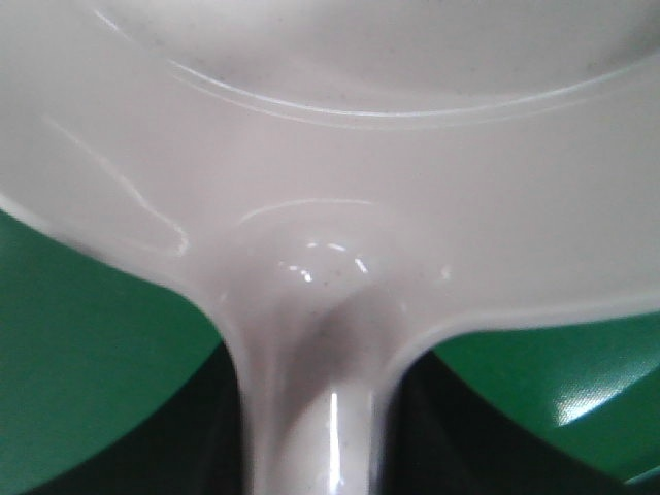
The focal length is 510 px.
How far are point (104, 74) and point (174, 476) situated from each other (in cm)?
8.5

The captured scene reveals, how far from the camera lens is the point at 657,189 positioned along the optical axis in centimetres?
9.8

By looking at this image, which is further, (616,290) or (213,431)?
(616,290)

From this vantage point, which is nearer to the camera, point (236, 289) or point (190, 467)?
point (190, 467)

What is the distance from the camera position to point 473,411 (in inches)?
3.07

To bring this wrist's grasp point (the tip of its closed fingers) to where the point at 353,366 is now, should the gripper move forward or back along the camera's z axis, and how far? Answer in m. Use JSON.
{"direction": "back", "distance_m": 0.025}

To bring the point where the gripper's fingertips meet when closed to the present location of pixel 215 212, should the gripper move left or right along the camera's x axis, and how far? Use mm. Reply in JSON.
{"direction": "left", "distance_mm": 22}

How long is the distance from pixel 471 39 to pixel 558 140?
0.093 ft

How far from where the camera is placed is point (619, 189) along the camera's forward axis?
9.9 centimetres

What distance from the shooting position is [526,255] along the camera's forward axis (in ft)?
0.33

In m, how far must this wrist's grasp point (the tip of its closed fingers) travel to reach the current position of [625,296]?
0.07

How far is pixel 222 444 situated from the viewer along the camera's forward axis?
7.0 cm

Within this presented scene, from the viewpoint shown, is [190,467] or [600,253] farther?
[600,253]

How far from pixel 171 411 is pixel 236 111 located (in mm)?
68

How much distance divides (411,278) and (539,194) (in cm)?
3.1

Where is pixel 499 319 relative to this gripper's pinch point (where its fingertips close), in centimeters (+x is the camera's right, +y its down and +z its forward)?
(4.5, -0.7, 0.7)

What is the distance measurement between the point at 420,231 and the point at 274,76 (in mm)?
49

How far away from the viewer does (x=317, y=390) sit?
9.3 centimetres

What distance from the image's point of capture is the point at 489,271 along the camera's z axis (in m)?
0.10

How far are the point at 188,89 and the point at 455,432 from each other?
3.54 inches

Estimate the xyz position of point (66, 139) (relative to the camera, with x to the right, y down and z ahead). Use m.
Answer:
(-0.050, -0.017, 0.102)

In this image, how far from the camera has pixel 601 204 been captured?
0.327ft

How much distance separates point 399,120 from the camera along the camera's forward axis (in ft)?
0.38

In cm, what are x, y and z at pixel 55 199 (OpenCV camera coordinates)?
(-5.3, -0.5, 10.3)

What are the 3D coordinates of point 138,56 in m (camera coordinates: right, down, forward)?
(-0.040, -0.038, 0.116)
